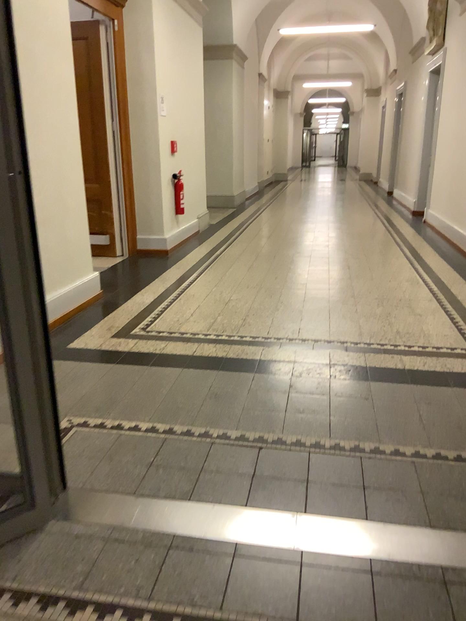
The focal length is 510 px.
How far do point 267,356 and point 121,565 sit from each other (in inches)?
65.7

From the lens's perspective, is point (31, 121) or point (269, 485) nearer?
point (269, 485)

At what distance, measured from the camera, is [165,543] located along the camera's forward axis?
5.18 ft

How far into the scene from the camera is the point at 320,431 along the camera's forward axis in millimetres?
2201

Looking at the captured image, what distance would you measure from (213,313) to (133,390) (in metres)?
1.28

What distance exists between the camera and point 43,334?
1646 millimetres

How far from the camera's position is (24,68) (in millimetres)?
3182

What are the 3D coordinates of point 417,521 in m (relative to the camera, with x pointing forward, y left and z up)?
(1.68, -0.61, -0.71)

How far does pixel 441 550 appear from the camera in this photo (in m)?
1.54

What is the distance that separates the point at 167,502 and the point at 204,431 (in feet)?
1.53

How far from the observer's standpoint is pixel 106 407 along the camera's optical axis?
242 cm

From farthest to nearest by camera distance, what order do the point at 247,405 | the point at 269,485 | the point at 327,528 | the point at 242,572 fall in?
the point at 247,405 → the point at 269,485 → the point at 327,528 → the point at 242,572

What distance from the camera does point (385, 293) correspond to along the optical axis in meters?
4.23

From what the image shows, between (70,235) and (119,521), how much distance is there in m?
2.51

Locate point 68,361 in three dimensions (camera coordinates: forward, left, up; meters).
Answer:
(2.97, 0.95, -0.33)

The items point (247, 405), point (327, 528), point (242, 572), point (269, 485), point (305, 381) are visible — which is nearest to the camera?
point (242, 572)

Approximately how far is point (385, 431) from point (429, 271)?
3.04 meters

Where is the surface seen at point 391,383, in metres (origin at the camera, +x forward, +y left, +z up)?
(2.66, -0.82, -0.41)

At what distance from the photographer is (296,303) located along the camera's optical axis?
400 cm

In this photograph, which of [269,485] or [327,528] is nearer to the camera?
[327,528]

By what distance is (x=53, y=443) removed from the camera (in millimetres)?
1687

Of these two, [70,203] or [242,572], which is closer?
[242,572]

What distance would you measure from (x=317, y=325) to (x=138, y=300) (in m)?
1.44
